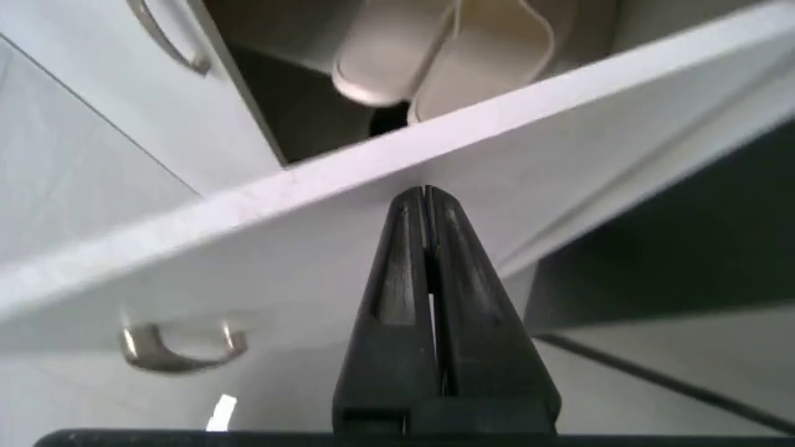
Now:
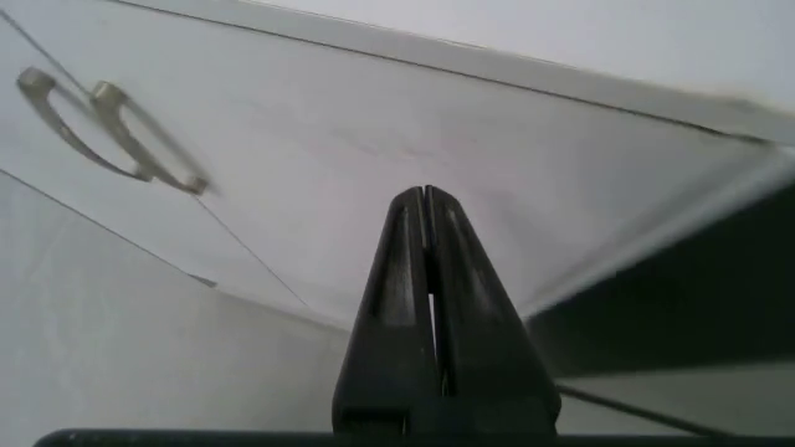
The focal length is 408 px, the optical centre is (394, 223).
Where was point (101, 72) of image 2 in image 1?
out of view
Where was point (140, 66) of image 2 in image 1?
out of view
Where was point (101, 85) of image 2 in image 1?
out of view
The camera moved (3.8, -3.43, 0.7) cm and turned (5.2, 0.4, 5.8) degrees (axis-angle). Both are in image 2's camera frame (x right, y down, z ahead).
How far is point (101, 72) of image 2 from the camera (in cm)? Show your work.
In image 1: out of view, so can't triangulate
Depth by eye: about 20.7 cm
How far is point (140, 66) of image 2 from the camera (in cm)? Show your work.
In image 1: out of view, so can't triangulate
Depth by eye: about 19.7 cm
